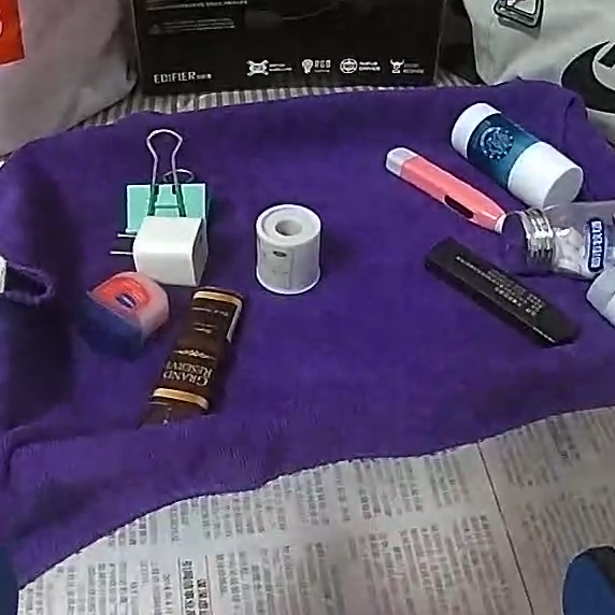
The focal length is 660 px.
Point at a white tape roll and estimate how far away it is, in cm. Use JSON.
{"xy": [289, 249], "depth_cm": 28.5}
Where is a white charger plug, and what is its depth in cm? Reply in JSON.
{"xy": [171, 249], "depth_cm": 28.8}
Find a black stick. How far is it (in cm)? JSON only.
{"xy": [501, 292], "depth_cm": 29.0}
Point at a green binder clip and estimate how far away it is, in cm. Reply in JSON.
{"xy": [168, 188], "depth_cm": 32.1}
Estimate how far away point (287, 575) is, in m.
0.226
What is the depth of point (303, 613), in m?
0.217
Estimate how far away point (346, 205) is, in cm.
34.4
